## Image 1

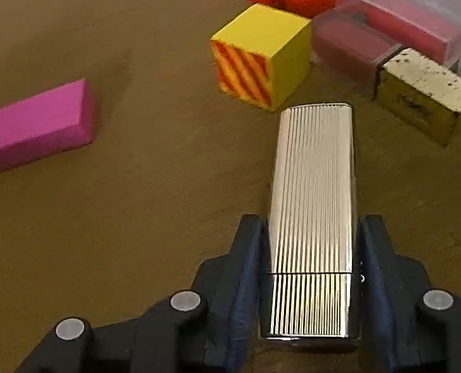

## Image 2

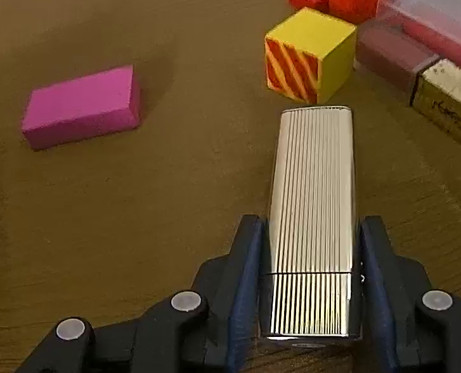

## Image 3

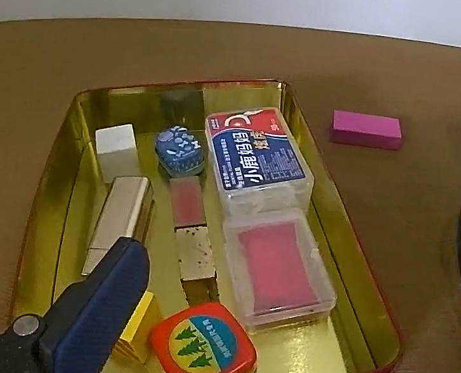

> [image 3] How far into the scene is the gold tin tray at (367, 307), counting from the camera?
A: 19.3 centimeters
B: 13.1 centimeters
A
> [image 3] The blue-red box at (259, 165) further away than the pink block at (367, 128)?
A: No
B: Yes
A
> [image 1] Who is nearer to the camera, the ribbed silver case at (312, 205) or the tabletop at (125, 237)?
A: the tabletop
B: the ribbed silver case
B
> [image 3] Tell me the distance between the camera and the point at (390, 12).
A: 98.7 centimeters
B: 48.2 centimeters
B
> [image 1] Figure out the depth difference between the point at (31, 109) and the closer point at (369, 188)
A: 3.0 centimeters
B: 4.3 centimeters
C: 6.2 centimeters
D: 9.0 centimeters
A
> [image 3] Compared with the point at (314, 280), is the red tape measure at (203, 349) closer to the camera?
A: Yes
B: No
A
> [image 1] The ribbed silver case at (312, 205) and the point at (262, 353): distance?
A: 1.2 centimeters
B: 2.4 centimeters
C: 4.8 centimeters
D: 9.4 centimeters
C
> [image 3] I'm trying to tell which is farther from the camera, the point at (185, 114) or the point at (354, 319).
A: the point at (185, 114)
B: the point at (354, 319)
A
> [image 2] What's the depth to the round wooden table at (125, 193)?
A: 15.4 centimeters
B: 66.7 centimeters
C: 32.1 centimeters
A
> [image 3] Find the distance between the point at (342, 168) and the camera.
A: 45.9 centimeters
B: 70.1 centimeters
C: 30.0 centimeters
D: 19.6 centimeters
C
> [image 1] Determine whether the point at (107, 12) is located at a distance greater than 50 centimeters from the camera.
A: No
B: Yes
A
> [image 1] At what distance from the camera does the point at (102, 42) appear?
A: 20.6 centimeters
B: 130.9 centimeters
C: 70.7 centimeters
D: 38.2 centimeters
A
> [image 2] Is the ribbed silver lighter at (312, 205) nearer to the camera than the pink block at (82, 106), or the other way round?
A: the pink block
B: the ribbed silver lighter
B
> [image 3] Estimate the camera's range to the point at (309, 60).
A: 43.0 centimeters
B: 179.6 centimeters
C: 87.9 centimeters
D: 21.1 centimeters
A
